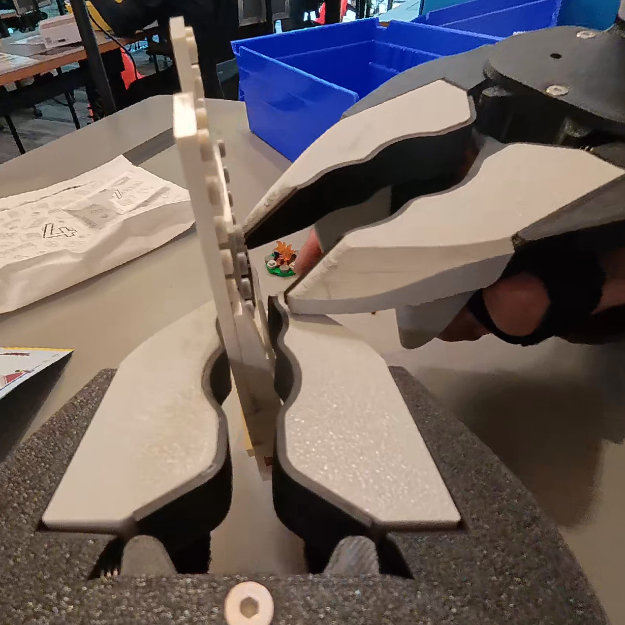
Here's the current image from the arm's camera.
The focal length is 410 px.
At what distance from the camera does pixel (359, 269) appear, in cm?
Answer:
roughly 10.8 cm
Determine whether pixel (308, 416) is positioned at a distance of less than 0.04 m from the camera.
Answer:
no
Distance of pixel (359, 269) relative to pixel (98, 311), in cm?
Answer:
roughly 24.9 cm
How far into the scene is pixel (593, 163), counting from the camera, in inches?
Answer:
roughly 4.9 in
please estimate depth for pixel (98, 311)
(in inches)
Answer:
roughly 11.3 in
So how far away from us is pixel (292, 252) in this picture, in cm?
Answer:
roughly 32.7 cm
